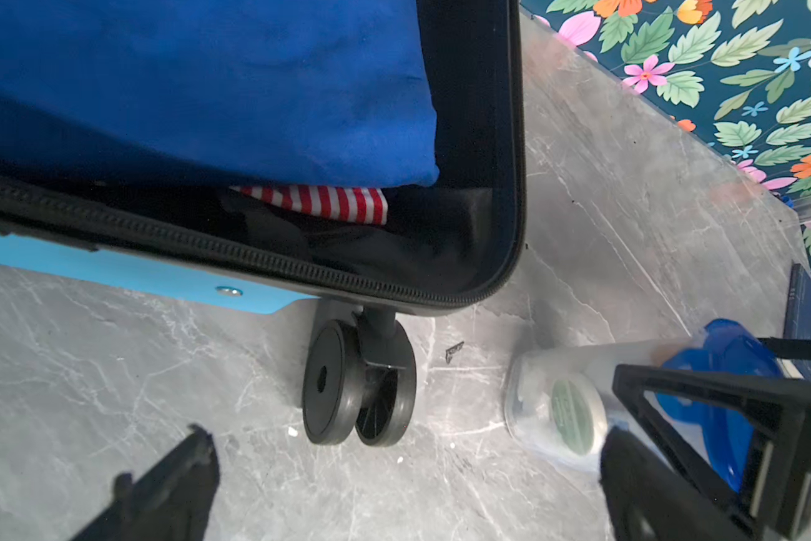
How far is the red-and-white striped cloth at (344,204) beyond where the jaws currently end, along the gripper axis?
a. 1.9 inches
b. 1.1 inches
c. 5.1 inches
d. 3.1 inches
c
Measure how far the blue garment at (115,9) is from the gripper's fingertips.
a. 15.8 inches
b. 7.8 inches
b
Sideways distance, fingertips to the red-and-white striped cloth?
a. left 1.3 inches
b. right 1.3 inches
a
